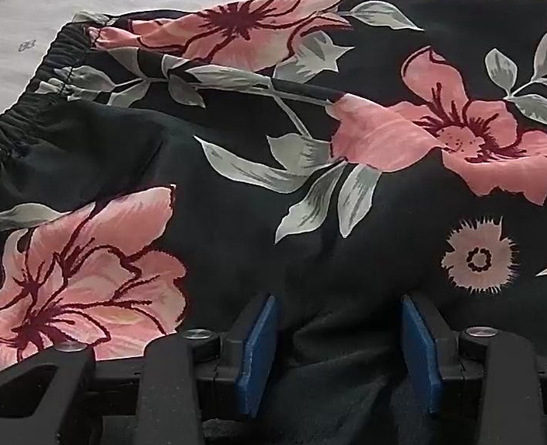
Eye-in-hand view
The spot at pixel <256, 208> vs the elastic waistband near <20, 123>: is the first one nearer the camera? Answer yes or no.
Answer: yes
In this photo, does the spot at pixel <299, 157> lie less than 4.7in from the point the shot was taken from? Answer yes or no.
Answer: no
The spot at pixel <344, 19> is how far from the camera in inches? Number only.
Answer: 9.6
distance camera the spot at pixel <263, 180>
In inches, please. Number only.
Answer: 7.5
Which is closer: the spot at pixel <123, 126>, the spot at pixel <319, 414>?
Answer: spot at pixel <319, 414>
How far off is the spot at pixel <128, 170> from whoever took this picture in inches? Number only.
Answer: 7.7
